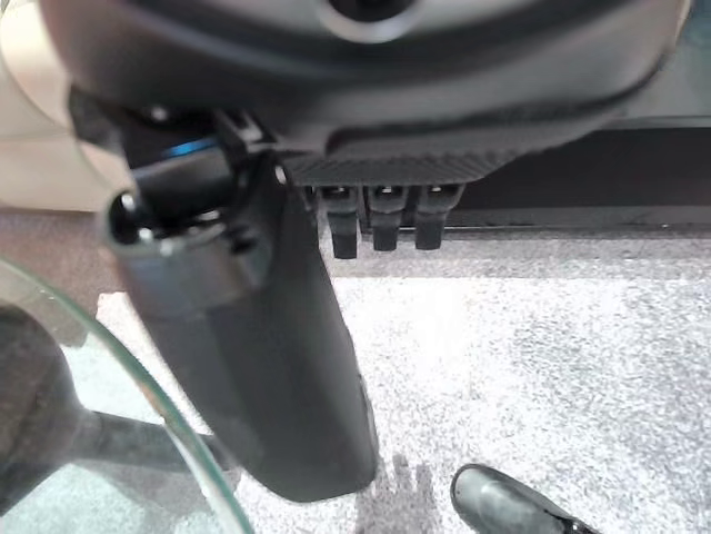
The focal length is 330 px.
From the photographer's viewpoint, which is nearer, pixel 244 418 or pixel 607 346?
pixel 244 418

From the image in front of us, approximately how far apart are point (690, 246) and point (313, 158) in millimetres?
638

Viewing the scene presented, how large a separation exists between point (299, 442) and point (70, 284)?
70.8 cm

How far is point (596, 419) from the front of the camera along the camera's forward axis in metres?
0.40

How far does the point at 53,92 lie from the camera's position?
15.57 inches

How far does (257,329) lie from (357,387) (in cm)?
4.0

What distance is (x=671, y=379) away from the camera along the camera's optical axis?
0.40 m

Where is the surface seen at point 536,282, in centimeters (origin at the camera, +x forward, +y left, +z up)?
(48.2, -26.3, -0.4)

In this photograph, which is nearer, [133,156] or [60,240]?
[133,156]

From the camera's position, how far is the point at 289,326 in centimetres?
6.6

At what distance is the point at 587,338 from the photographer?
0.44 metres

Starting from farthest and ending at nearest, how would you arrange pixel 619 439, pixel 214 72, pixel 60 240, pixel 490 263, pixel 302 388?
1. pixel 60 240
2. pixel 490 263
3. pixel 619 439
4. pixel 302 388
5. pixel 214 72

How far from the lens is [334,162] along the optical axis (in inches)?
2.76

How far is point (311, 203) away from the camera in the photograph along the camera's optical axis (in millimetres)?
128

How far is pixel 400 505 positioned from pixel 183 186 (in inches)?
16.93

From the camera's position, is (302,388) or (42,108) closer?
(302,388)

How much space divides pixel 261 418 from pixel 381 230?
11.5 centimetres

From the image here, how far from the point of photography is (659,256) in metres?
0.47

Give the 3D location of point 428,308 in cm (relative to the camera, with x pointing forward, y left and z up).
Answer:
(48.6, -10.9, -4.3)

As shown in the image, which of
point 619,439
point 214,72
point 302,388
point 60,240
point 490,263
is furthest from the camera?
point 60,240

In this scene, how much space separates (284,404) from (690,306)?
1.926ft

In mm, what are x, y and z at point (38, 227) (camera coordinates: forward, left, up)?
(671, 629, 103)

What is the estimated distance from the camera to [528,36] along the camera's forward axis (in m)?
0.04
